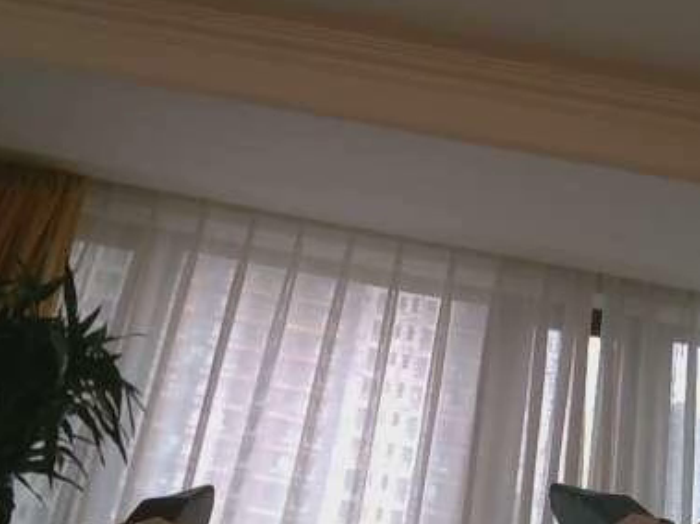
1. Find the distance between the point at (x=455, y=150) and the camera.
1961mm.
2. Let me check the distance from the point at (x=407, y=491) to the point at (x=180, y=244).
About 1233mm, straight-line.
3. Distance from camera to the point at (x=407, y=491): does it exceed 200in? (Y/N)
N
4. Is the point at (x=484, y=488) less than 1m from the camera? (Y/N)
N
